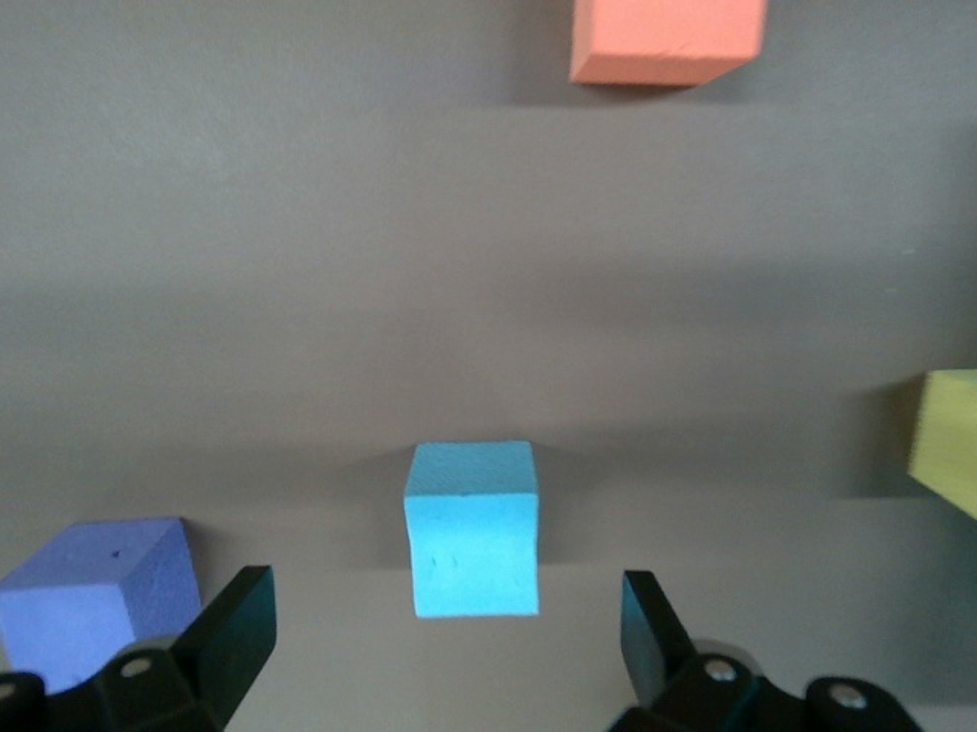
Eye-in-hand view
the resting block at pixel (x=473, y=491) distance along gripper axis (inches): 4
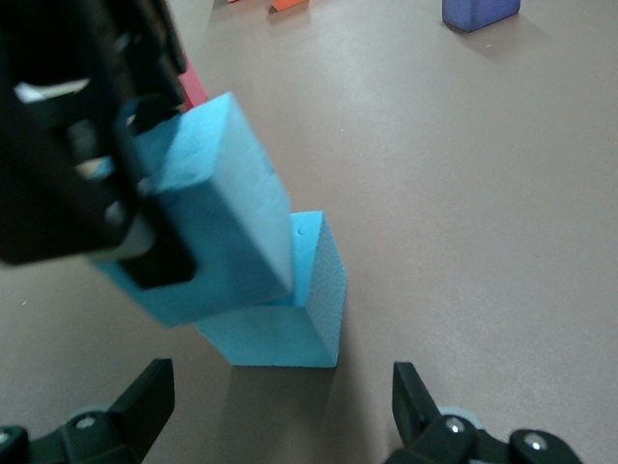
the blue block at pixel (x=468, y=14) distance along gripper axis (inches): 10
